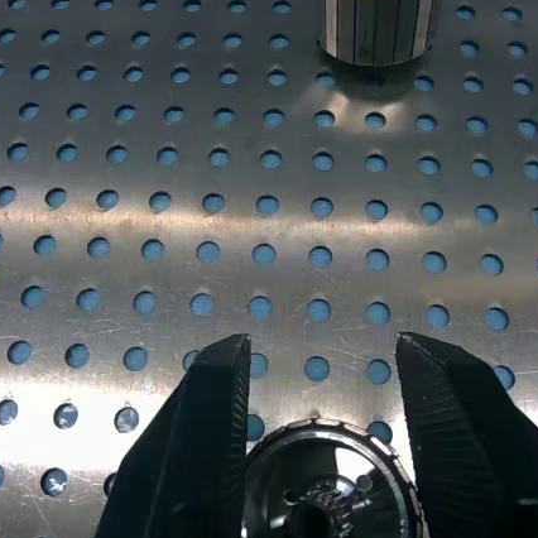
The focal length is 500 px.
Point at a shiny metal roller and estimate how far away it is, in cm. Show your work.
Location: (374, 27)
Endpoints: (320, 27), (433, 27)
Size in pixels = 433 − 320 = 113 px
True size ≈ 3.9 cm
Distance = focal length × true size ÷ size in pixels = 500 × 3.9 ÷ 113 = 17.3 cm
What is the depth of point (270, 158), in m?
0.18
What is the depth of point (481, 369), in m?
0.08
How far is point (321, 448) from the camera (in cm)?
11.6
